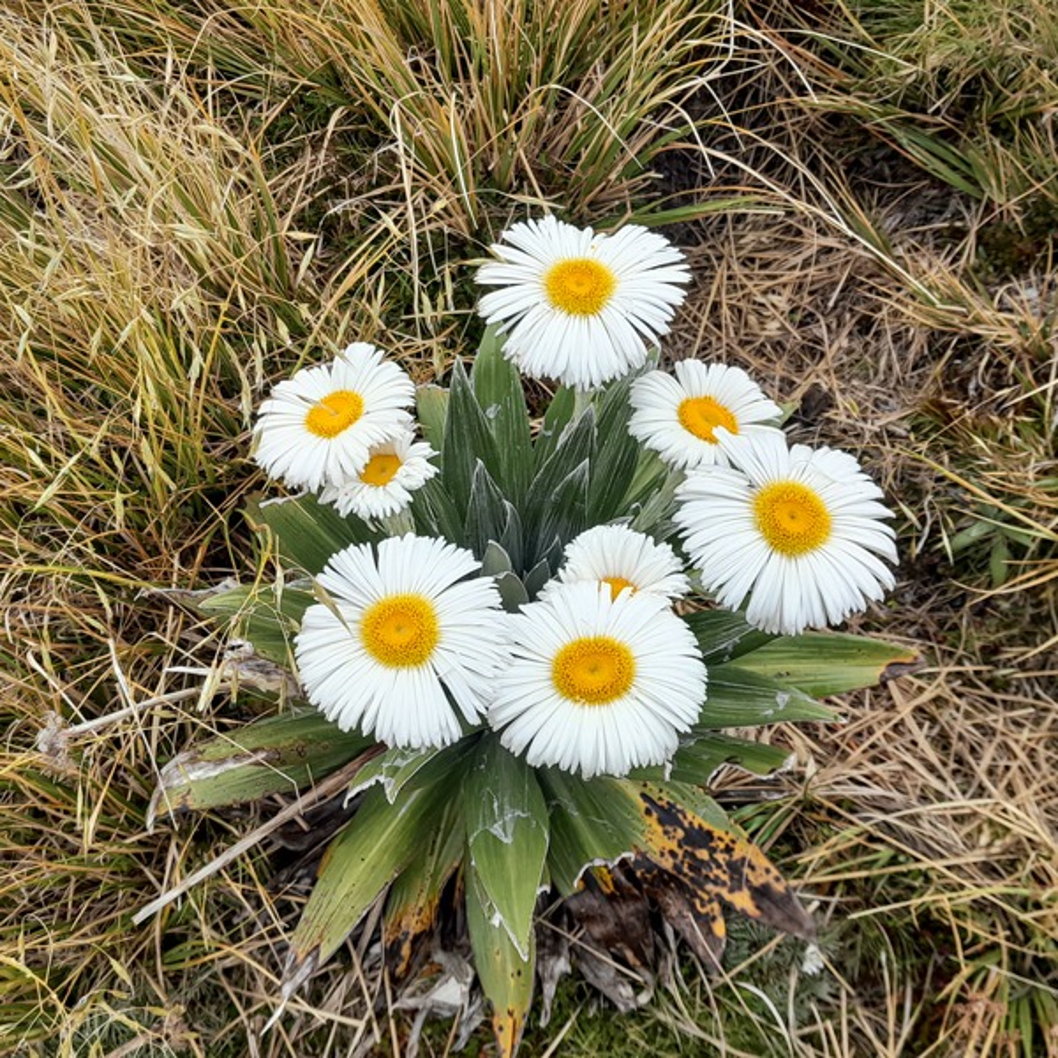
- Has the rosette of green leaves near (475, 778) got more than 76 centimetres of space between it and the camera? Write 1 for yes and 0 for no.
- 0
- Let me know the depth of the broad green leaf near (367, 864).
- ~48 centimetres
- Which of these is closer to the viewer: point (850, 767) or the flower cluster near (610, 572)?
- the flower cluster near (610, 572)
- Is the white daisy flower near (787, 533) at a shallower depth than point (261, 633)? Write 1 for yes and 0 for no.
- 1
- Distance of point (947, 713) from the lens?
- ~59 centimetres
- How far do you reckon the rosette of green leaves near (475, 778) is from the flower cluster near (610, 572)?
- ~9 centimetres
